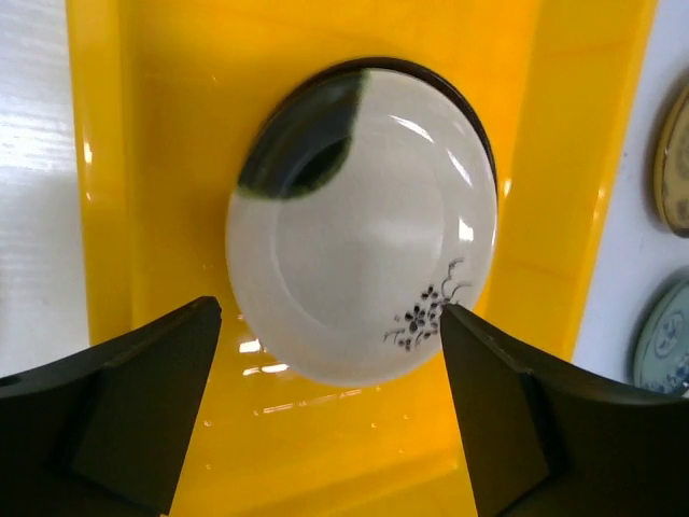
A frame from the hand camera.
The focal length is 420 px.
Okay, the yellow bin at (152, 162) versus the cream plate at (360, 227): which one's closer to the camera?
The yellow bin.

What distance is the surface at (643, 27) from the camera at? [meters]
0.206 m.

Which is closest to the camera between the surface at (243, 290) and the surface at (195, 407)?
The surface at (195, 407).

